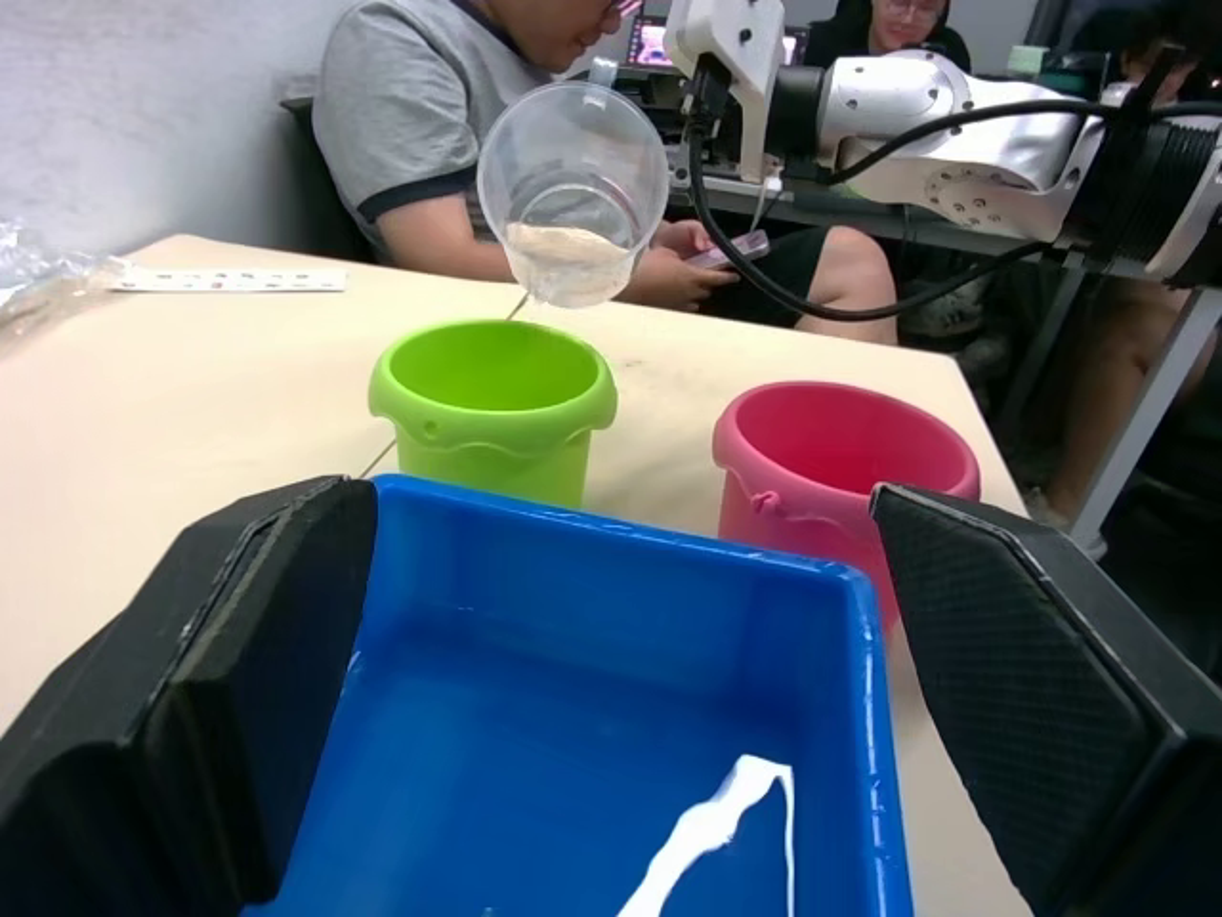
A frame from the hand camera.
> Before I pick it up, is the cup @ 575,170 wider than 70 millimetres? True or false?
true
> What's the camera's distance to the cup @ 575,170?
around 384 millimetres
